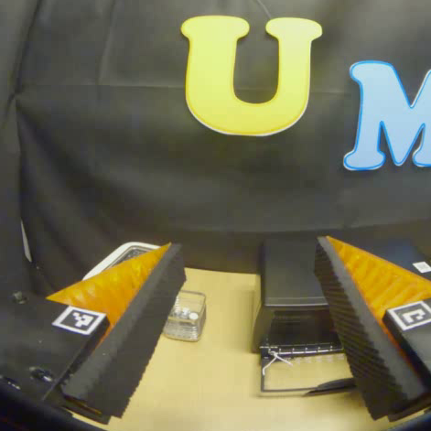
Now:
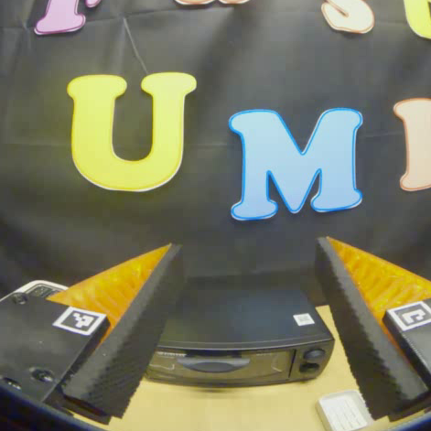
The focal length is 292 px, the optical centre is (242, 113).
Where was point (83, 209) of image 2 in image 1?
[183, 157]
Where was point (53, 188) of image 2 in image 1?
[153, 133]
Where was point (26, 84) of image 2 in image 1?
[126, 25]
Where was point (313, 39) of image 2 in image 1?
[418, 4]
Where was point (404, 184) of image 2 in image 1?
out of view
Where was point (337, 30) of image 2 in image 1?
out of view
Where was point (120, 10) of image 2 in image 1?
out of view
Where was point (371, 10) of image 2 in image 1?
out of view
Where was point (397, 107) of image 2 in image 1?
out of view
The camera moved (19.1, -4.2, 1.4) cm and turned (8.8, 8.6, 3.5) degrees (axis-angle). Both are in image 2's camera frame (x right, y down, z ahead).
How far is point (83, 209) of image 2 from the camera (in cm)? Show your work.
Same point in image 1: (183, 157)
Lens distortion: too large to triangulate
Estimated depth: about 63.8 cm
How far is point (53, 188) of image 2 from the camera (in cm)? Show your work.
Same point in image 1: (153, 133)
Lens distortion: too large to triangulate
Estimated depth: about 63.6 cm
